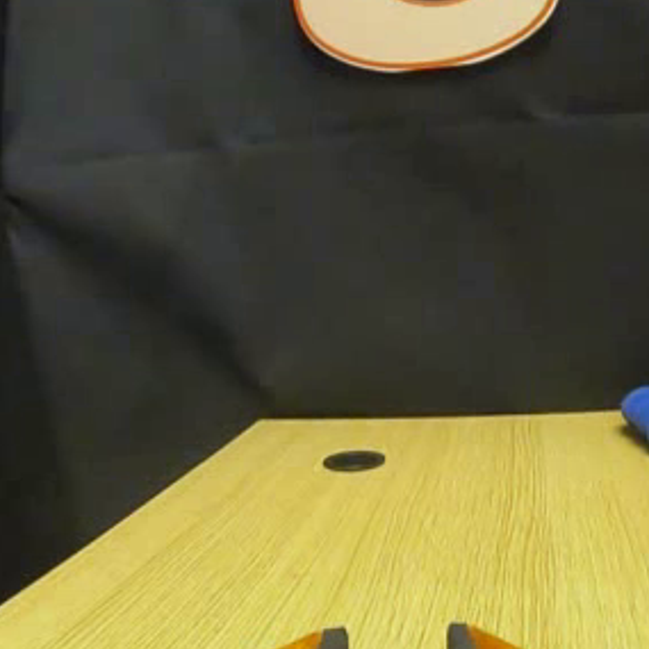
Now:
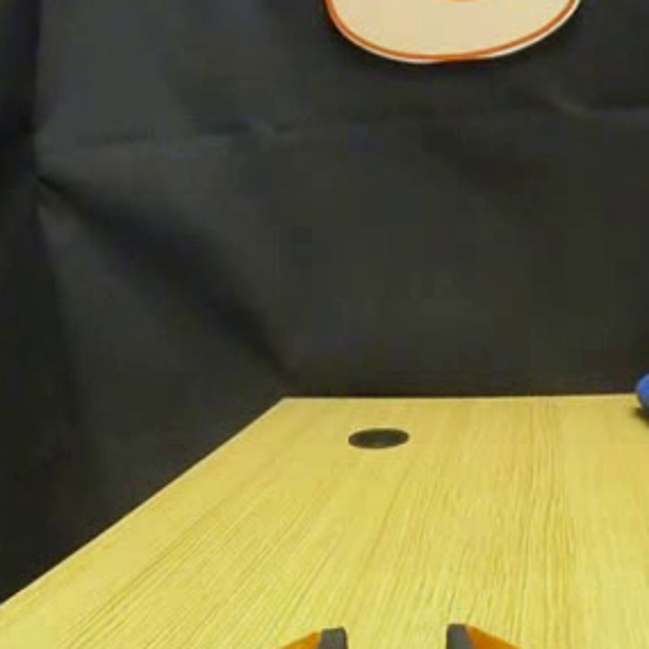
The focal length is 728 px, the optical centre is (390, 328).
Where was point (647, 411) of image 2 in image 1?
[633, 428]
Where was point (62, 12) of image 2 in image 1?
[30, 25]
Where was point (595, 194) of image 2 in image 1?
[575, 204]
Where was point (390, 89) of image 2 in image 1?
[362, 100]
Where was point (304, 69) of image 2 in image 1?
[274, 80]
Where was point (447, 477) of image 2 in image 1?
[424, 499]
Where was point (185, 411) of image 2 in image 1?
[159, 431]
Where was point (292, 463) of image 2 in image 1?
[265, 486]
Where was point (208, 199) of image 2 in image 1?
[179, 214]
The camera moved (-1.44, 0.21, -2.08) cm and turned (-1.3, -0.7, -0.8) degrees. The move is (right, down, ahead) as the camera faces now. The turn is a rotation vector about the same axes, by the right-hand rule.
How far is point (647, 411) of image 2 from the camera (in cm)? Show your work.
Same point in image 1: (633, 428)
Lens distortion: too large to triangulate
Estimated depth ~ 65.0 cm
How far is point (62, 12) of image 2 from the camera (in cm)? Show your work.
Same point in image 1: (30, 25)
Lens distortion: too large to triangulate
Estimated depth ~ 64.2 cm
